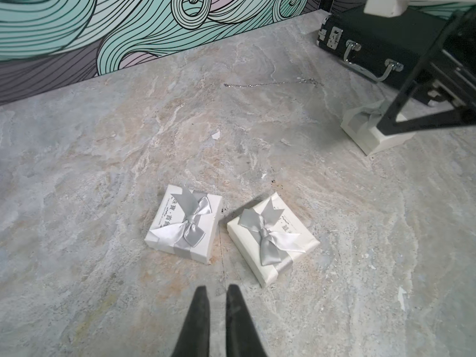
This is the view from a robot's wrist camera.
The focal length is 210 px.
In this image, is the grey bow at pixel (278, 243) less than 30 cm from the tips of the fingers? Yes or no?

Yes

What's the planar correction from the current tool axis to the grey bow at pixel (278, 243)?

Right by 6.6 cm, then down by 7.8 cm

